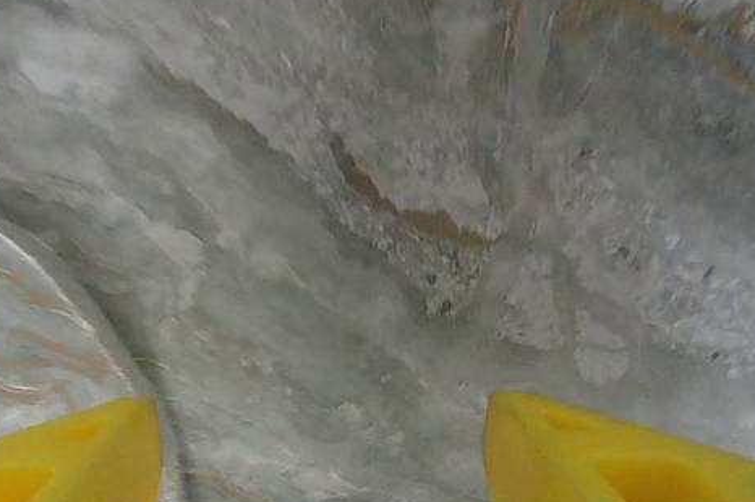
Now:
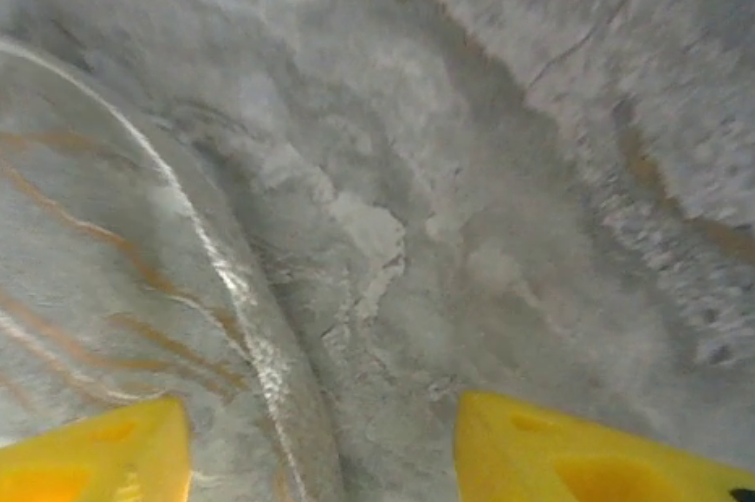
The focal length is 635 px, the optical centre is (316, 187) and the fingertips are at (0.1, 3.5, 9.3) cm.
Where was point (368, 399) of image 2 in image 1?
[198, 369]
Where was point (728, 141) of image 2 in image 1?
[414, 154]
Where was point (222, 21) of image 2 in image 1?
[60, 119]
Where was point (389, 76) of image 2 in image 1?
[174, 140]
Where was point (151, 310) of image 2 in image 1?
[37, 321]
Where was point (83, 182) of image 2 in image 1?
out of view
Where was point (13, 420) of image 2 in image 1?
out of view
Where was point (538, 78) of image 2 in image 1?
[274, 128]
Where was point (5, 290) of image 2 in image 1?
out of view
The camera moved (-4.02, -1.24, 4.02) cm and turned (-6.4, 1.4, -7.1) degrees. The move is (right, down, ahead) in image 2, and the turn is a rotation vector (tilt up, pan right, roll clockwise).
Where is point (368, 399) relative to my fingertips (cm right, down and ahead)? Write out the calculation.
In image 1: (198, 369)
Lens distortion: small
Without the rotation = (198, 369) rotated by (6.4, -1.4, 7.1) degrees = (168, 279)
Shift in x = 168 − 368 = -200 px
Pixels from centre = 168 − 316 = -148 px
Depth = (focal length × move right − pixels from centre × move ahead) / shift = (635 × (-4.02) − (-148) × 4.02) / (-200) = (-2552.7 − (-594.96)) / (-200) = -1957.74 / (-200) = 9.8 cm
Right of the camera = (x − centre x) × depth / focal length = (368 − 316) × 9.8 / 635 = 0.8 cm
Down from the camera = (y − centre y) × depth / focal length = (399 − 187) × 9.8 / 635 = 3.3 cm
From the fingertips = (right, down, depth) − fingertips = (0.8, 3.3, 9.8) − (0.1, 3.5, 9.3) = (0.7, -0.2, 0.5) cm
If I closed now, would that point be between the fingertips? maybe
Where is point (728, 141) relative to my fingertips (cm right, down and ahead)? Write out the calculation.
In image 1: (414, 154)
Lens distortion: small
Without the rotation = (414, 154) rotated by (6.4, -1.4, 7.1) degrees = (407, 94)
Shift in x = 407 − 728 = -321 px
Pixels from centre = 407 − 316 = 91 px
Depth = (focal length × move right − pixels from centre × move ahead) / shift = (635 × (-4.02) − 91 × 4.02) / (-321) = (-2552.7 − 365.82) / (-321) = -2918.52 / (-321) = 9.1 cm
Right of the camera = (x − centre x) × depth / focal length = (728 − 316) × 9.1 / 635 = 5.9 cm
Down from the camera = (y − centre y) × depth / focal length = (141 − 187) × 9.1 / 635 = -0.7 cm
From the fingertips = (right, down, depth) − fingertips = (5.9, -0.7, 9.1) − (0.1, 3.5, 9.3) = (5.8, -4.2, -0.2) cm
If I closed now, would that point be between the fingertips? no
